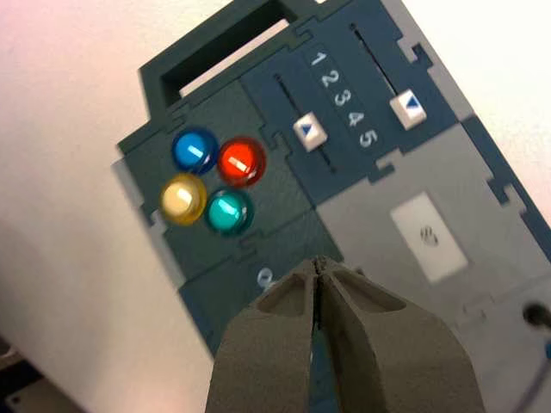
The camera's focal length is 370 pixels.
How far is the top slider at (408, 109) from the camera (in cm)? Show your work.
Physical span ≈ 2.0 cm
Edge pixels: (399, 94), (417, 124)
Span in the image = √((417 - 399)² + (124 - 94)²) = 35 px
Depth = focal length · physical span / span in the image = 370 · 2.0 / 35 = 21.1 cm
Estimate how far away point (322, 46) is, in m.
0.230
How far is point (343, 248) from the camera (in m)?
0.227
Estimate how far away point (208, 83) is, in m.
0.245
